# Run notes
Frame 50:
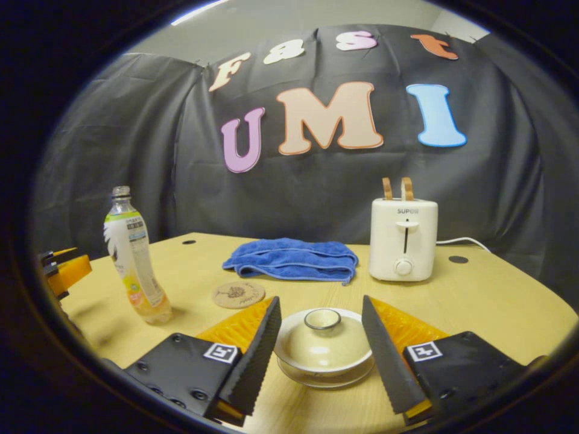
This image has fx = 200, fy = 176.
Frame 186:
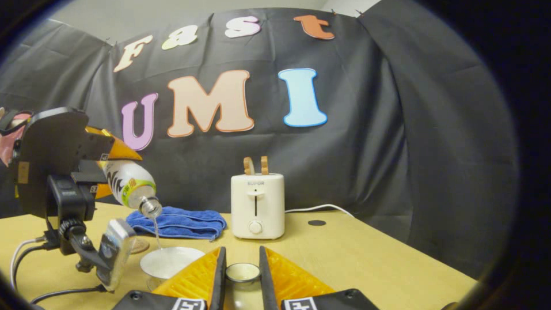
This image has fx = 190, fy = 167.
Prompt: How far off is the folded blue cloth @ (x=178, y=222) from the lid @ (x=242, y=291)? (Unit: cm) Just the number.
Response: 41.8

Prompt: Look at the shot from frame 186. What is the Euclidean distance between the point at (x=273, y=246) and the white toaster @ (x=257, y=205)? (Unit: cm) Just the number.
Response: 11.6

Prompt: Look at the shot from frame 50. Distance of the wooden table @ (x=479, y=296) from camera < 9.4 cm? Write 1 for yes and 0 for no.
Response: 0

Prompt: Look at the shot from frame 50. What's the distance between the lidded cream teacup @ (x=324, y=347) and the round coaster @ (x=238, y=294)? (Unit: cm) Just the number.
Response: 24.4

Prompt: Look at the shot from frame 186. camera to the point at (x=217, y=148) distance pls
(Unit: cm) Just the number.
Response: 77.5

